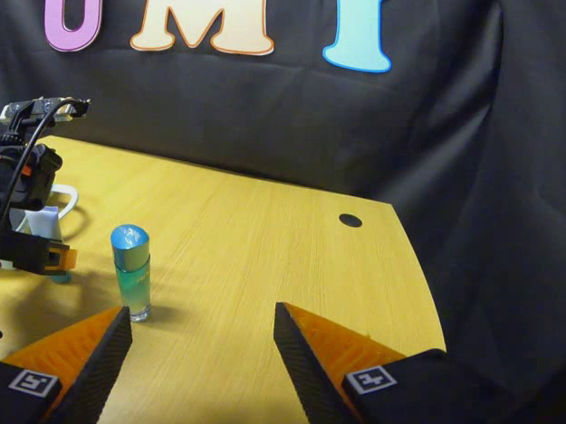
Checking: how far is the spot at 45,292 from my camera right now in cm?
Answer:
That's 28.1 cm.
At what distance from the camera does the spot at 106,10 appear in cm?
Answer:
Close to 47.7 cm.
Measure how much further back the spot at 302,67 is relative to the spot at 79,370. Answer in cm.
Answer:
Approximately 53.4 cm.
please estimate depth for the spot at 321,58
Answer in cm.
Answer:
Around 59.6 cm.
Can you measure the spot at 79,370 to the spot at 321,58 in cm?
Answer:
Roughly 72.9 cm in a straight line.
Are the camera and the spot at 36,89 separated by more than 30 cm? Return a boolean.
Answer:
true
